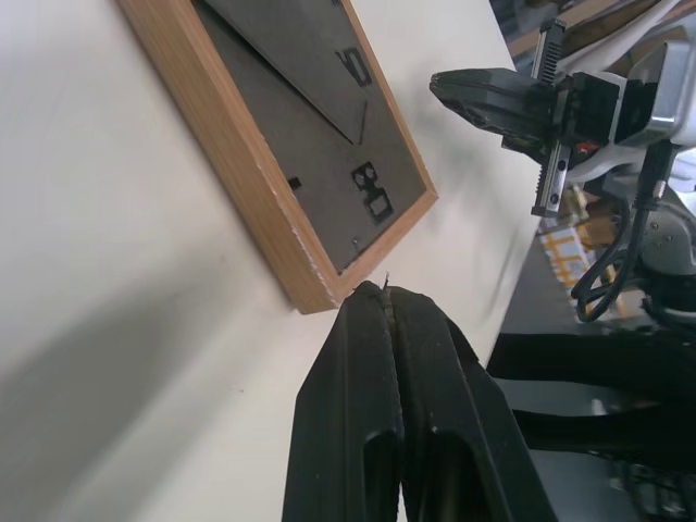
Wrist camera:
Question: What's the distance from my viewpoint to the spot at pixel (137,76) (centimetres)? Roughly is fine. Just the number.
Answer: 15

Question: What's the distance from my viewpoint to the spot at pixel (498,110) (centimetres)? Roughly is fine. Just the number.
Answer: 25

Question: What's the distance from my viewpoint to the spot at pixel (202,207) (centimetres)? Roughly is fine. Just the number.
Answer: 16

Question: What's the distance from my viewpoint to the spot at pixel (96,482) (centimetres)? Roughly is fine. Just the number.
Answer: 12

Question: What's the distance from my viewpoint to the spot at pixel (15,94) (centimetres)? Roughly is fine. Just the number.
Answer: 12

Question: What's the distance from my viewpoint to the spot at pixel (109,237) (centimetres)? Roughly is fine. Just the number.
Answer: 13

